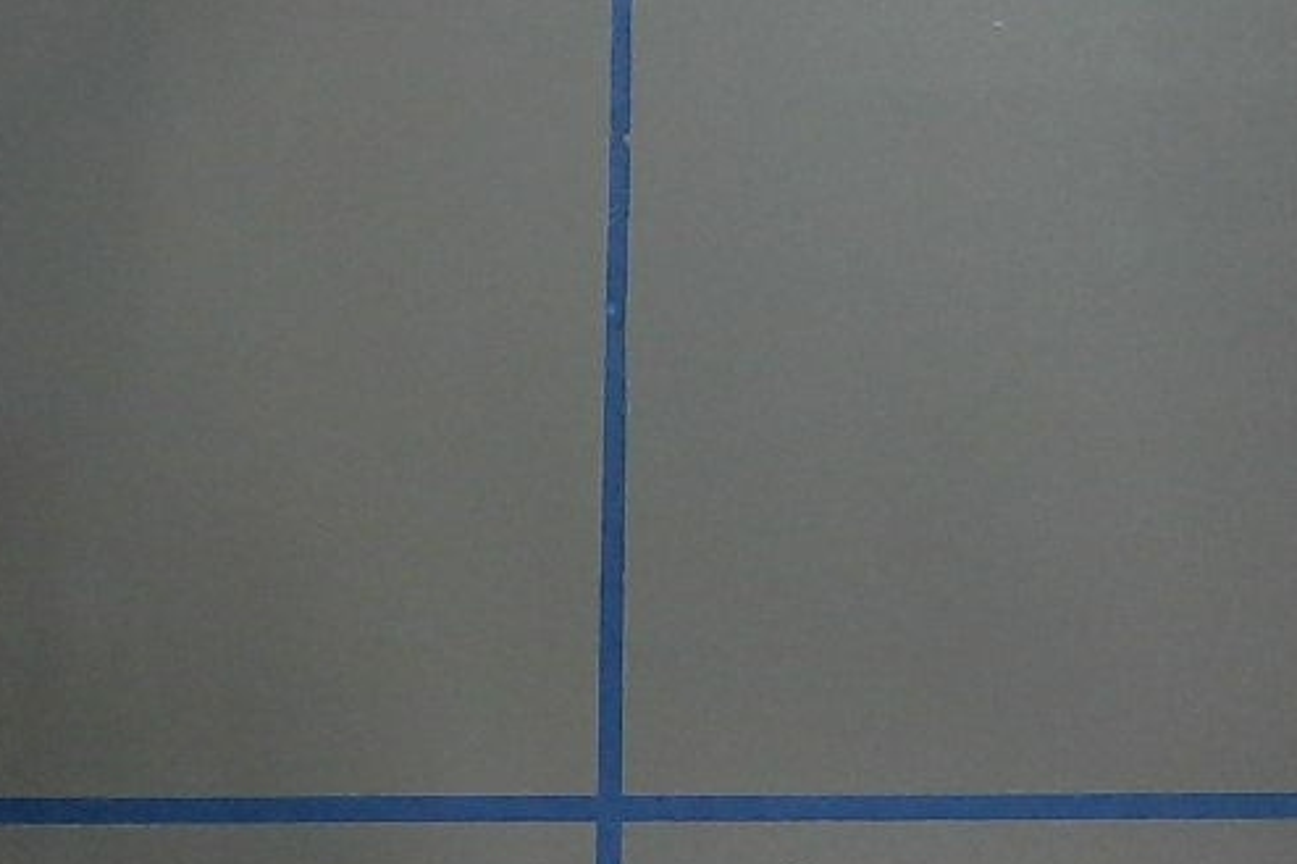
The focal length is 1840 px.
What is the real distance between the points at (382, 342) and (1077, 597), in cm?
32.6
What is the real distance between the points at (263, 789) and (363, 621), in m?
0.077
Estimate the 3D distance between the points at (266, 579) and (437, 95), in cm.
23.3
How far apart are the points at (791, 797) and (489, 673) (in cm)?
13.6
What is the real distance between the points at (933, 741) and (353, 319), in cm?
31.3
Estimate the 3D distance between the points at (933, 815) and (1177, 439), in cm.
19.7
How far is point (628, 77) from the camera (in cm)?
87.4
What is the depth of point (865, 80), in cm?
87.6
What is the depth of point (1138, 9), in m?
0.892
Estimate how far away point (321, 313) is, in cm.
82.9
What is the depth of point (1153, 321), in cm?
83.6
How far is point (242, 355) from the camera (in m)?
0.825
